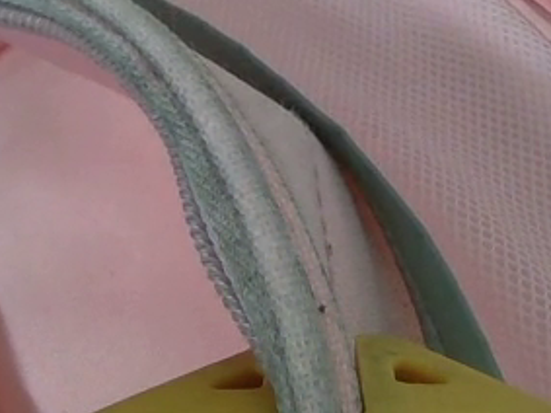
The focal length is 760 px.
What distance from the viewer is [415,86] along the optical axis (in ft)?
0.591

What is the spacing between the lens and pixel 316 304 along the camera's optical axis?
75 mm

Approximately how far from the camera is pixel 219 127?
0.083 m

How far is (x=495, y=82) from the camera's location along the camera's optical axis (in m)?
0.178

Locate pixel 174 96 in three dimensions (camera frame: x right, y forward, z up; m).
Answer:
(-0.011, 0.085, 0.012)

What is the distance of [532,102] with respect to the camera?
6.91 inches

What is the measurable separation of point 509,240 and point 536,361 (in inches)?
1.01

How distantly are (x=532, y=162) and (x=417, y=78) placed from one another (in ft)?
0.111

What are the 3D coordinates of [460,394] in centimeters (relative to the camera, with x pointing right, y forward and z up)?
(1.9, 7.8, -1.9)

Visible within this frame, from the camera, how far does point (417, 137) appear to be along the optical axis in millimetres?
175

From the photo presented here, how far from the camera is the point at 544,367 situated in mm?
153

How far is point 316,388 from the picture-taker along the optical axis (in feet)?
0.231

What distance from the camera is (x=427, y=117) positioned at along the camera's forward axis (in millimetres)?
176

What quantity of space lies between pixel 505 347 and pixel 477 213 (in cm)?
2.9

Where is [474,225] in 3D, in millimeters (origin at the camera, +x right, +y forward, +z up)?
(44, 166, -4)

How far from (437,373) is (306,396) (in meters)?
0.019
